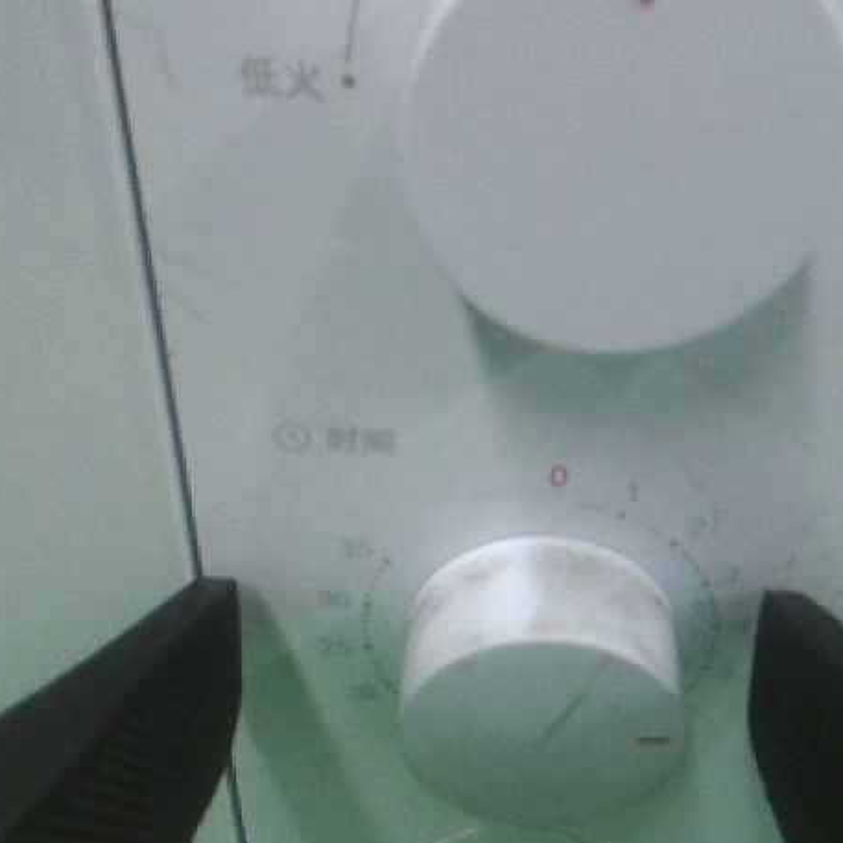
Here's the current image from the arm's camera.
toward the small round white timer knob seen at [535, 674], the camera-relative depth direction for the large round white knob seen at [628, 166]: farther
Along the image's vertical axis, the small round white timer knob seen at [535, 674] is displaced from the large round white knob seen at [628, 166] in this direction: down.
